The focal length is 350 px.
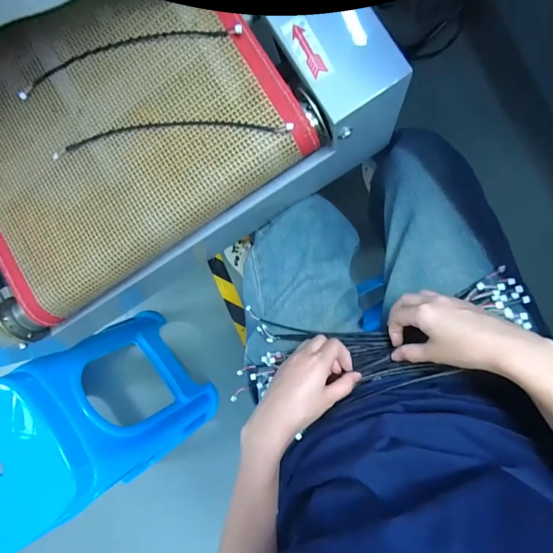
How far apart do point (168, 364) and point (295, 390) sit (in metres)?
0.642

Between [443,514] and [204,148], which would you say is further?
[204,148]

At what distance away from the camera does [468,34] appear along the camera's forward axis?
0.863 meters

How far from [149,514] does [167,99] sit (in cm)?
229.3

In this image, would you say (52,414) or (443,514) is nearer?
(443,514)

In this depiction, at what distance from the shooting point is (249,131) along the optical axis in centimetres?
37.0

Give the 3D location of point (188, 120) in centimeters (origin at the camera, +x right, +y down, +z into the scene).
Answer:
(-9.6, -17.1, 38.6)

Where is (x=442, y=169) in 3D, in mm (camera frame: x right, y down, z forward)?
(209, -134, 441)

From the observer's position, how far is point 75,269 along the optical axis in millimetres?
407

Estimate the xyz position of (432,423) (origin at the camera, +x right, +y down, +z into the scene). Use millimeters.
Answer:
(150, 142, 339)

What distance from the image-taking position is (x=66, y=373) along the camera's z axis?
667 mm

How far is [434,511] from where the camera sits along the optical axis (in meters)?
0.252

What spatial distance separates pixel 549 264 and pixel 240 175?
28.55 inches

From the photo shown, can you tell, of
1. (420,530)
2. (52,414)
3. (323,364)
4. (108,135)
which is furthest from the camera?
(52,414)

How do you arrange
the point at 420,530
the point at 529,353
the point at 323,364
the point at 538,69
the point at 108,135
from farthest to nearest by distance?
the point at 538,69 > the point at 108,135 > the point at 323,364 > the point at 529,353 > the point at 420,530

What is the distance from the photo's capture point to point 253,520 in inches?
12.50

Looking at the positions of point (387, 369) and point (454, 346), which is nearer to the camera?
point (454, 346)

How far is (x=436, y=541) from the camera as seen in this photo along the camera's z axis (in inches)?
9.17

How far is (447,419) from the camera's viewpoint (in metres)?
0.340

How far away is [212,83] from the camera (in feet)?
1.250

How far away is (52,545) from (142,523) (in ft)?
1.424

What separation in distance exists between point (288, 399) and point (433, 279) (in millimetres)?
224

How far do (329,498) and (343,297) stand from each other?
228 mm
